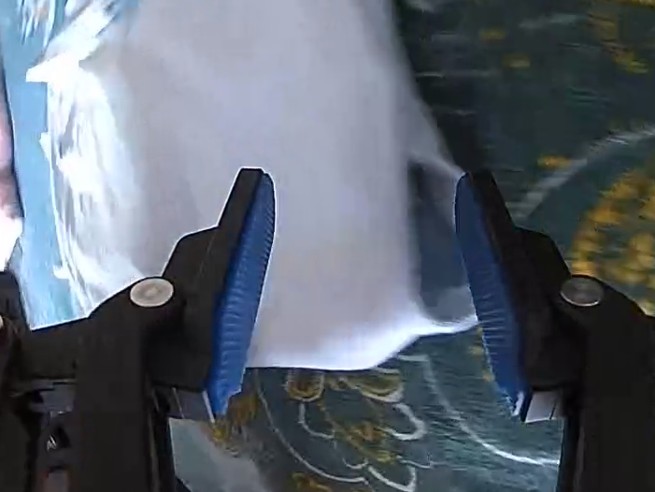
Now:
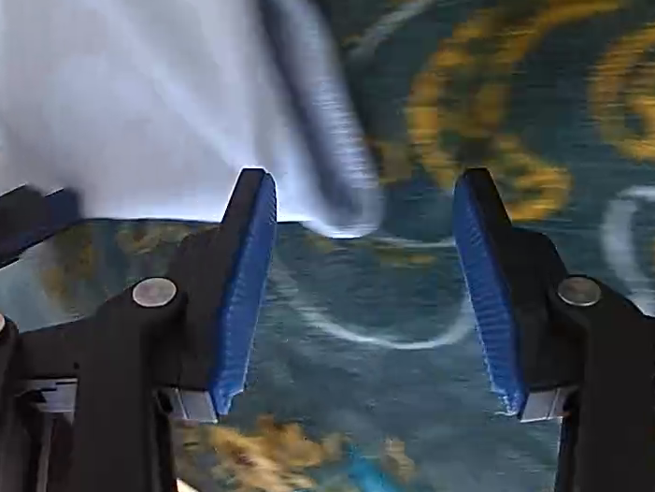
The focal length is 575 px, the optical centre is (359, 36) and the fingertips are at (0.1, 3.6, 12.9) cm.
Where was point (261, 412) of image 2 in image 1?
out of view
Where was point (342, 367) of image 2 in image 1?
[521, 486]
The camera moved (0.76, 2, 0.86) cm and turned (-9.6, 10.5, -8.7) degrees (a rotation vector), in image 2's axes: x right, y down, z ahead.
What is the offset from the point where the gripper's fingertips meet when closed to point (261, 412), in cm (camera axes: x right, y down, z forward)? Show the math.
Match in image 1: out of view, so can't triangulate
Estimated depth ~ 16.0 cm
Right of the camera ~ -3.3 cm
Down from the camera ~ 12.5 cm
From the fingertips = (right, down, depth) - fingertips = (-3.3, 12.5, 16.0) - (0.1, 3.6, 12.9) = (-3.4, 8.9, 3.1) cm
Between the fingers? no
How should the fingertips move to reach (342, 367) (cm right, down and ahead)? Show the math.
Match in image 1: (521, 486)
Lens distortion: too large to triangulate
Estimated depth ~ 13.7 cm
Right of the camera ~ -0.5 cm
Down from the camera ~ 8.9 cm
From the fingertips = (right, down, depth) - fingertips = (-0.5, 8.9, 13.7) - (0.1, 3.6, 12.9) = (-0.6, 5.3, 0.8) cm
Between the fingers? no
